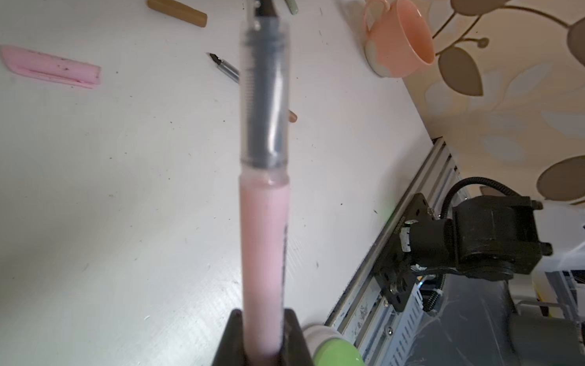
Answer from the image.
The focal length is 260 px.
direct distance the table near (49, 204)–point (474, 292) (cm)	67.2
point (520, 309)–point (480, 43) distance (cm)	52.8
the table near (49, 204) distance from lens (cm)	16.1
distance camera to point (318, 1) (cm)	42.8
depth to point (550, 118) (cm)	53.3
camera depth of point (474, 292) (cm)	55.8
